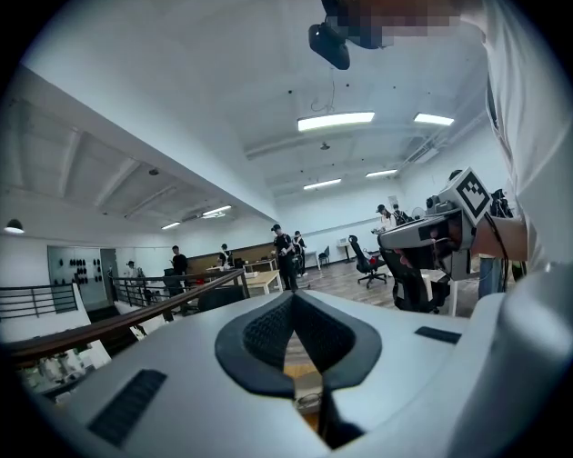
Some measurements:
<question>Please tell me whether the spot at pixel (406, 206) or the spot at pixel (320, 144) is farther from the camera.</question>
<answer>the spot at pixel (406, 206)</answer>
<question>Please tell me whether the spot at pixel (381, 149) or the spot at pixel (246, 189) is farther from the camera.</question>
<answer>the spot at pixel (381, 149)</answer>
<question>Please tell me whether the spot at pixel (314, 203) or the spot at pixel (175, 300) is farther from the camera.</question>
<answer>the spot at pixel (314, 203)</answer>
<question>What depth does the camera see the spot at pixel (266, 233) at?</question>
<answer>563 centimetres</answer>
